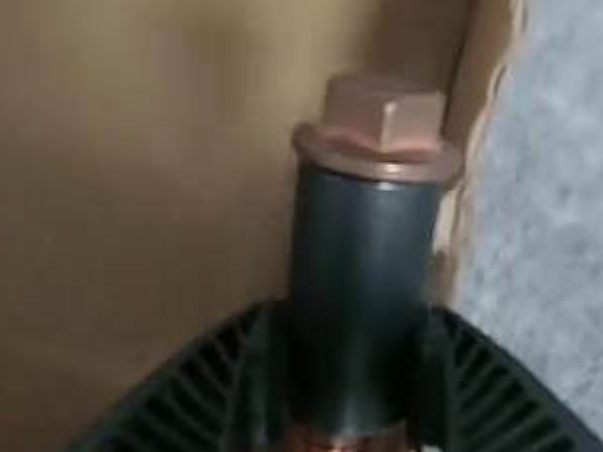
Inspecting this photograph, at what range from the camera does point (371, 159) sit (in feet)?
0.338

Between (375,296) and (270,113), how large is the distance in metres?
0.084

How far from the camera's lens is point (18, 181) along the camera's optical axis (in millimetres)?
183

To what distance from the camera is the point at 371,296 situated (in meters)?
0.110

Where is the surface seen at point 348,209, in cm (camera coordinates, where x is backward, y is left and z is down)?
(-10.5, -0.5, -0.2)

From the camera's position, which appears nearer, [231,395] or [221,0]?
[231,395]

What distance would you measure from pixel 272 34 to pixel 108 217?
5.1 centimetres

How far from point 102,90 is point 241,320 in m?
0.088

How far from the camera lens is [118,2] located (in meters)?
0.192

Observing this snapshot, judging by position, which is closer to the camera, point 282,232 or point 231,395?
point 231,395

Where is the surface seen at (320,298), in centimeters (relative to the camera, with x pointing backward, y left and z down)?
(-11.1, -0.2, 0.9)

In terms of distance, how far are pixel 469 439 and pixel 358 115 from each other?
1.54 inches

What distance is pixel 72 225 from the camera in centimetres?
18.1

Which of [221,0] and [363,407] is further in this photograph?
[221,0]

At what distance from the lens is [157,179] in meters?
0.183

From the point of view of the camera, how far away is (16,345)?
0.575ft

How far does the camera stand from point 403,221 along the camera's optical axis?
10.6 centimetres

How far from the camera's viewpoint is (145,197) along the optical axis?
0.598ft

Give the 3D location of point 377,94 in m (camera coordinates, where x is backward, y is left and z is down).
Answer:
(-0.104, -0.009, -0.016)

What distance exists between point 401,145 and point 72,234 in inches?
3.70
